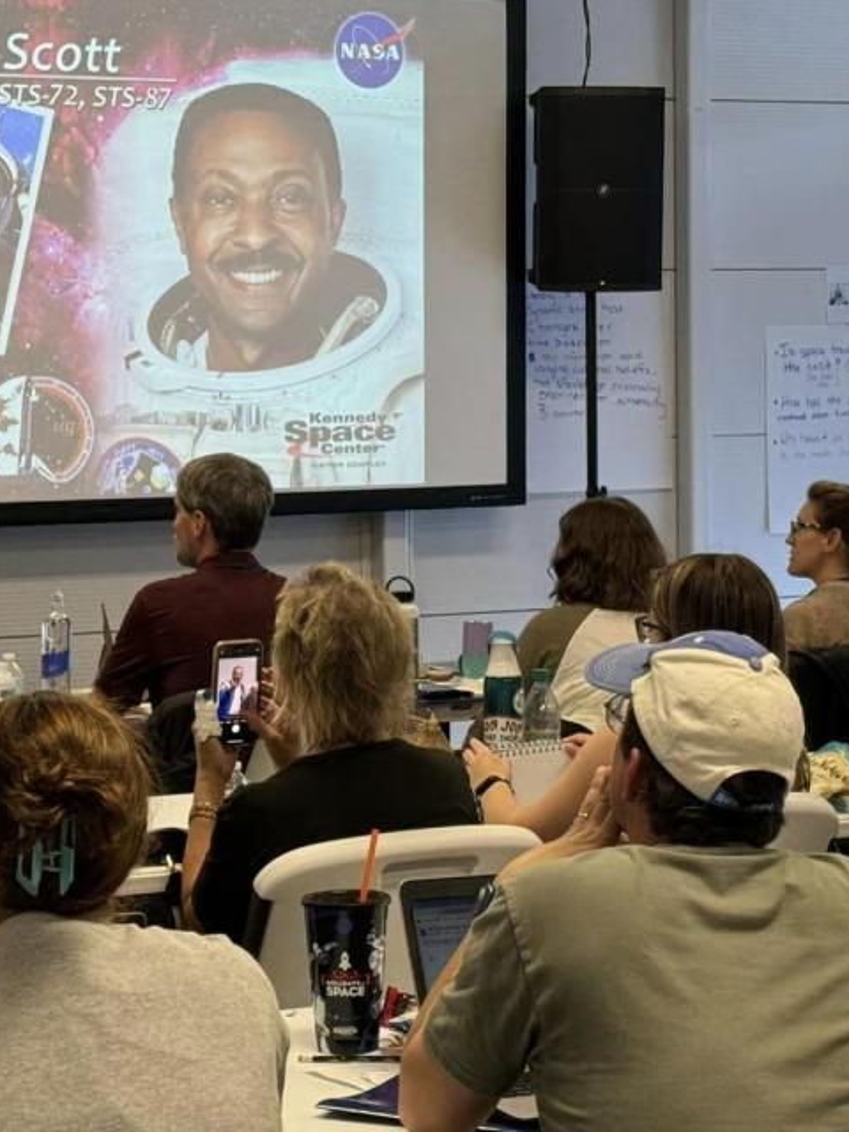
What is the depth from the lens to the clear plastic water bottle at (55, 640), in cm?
535.5
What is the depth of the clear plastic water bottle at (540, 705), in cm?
462.1
